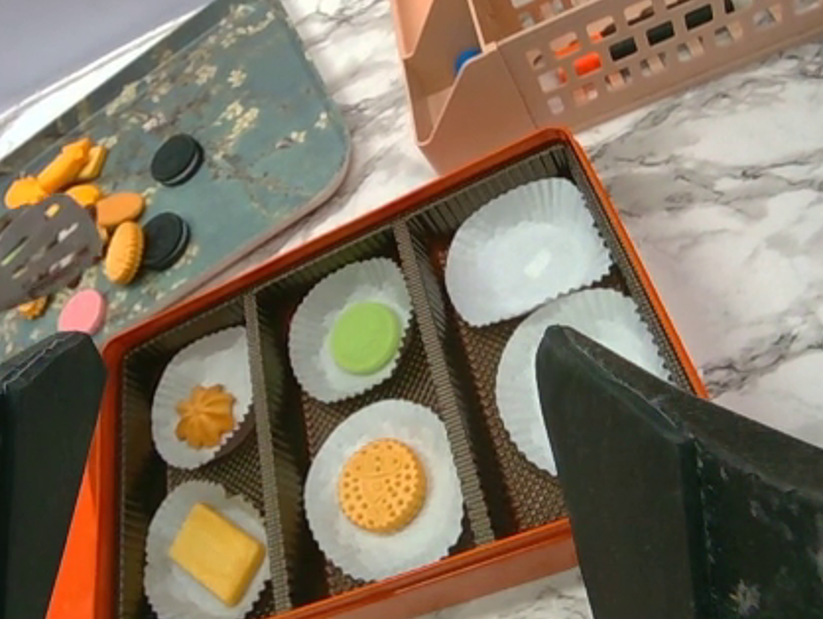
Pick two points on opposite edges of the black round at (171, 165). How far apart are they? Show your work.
True size ≈ 4.6 cm
Edge pixels: (157, 180), (196, 141)
Size in pixels = √((196 − 157)² + (180 − 141)²) = 55 px
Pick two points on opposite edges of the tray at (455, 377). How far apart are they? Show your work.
True size ≈ 21.2 cm
Edge pixels: (272, 260), (438, 607)
Size in pixels = √((438 − 272)² + (607 − 260)²) = 385 px
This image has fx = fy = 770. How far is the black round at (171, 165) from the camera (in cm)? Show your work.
Distance from the camera = focal length × true size / size in pixels = 770 × 4.6 / 55 = 64.4 cm
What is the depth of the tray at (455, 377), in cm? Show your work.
Distance from the camera = focal length × true size / size in pixels = 770 × 21.2 / 385 = 42.4 cm
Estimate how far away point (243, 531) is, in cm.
43.1
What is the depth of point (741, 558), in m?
0.07
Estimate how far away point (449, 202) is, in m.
0.44
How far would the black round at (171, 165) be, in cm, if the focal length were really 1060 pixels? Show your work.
Distance from the camera = focal length × true size / size in pixels = 1060 × 4.6 / 55 = 88.7 cm
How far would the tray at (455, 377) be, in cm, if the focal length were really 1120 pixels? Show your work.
Distance from the camera = focal length × true size / size in pixels = 1120 × 21.2 / 385 = 61.7 cm
